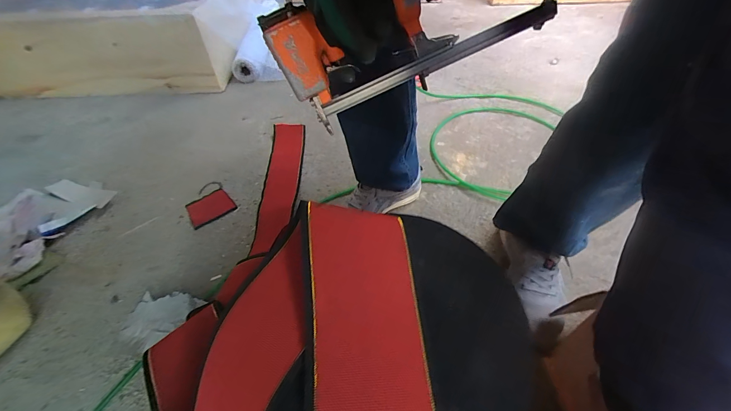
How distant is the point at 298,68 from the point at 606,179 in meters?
0.36

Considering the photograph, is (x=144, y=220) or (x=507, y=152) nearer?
(x=144, y=220)

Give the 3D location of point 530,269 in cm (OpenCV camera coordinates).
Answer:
(29.1, 11.3, 55.0)

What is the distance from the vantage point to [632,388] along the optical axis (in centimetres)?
23.1

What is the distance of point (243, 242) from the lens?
2.276ft

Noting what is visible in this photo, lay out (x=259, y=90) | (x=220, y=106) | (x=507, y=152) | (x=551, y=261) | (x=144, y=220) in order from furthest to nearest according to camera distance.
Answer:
(x=220, y=106), (x=259, y=90), (x=507, y=152), (x=144, y=220), (x=551, y=261)

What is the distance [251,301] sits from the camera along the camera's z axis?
0.921 ft

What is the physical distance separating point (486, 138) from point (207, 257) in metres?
0.80

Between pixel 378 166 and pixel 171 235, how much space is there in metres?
0.50

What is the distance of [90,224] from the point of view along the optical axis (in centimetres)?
77.4

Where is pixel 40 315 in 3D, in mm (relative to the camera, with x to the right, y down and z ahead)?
(-628, 213, 603)

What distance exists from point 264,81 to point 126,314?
854 mm

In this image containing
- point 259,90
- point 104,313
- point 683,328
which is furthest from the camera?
point 259,90

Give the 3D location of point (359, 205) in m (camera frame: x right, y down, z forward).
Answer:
(-0.013, -0.001, 0.671)

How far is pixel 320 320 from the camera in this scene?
242 mm

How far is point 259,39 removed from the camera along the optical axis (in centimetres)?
117.2

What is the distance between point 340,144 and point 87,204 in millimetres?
683

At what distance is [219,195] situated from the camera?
0.79 meters

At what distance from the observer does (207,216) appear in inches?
29.33

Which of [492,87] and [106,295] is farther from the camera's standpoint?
[492,87]

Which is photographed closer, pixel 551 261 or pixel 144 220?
pixel 551 261

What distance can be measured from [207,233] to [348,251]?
0.56 meters

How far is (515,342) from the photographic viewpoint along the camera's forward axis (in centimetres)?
25.6
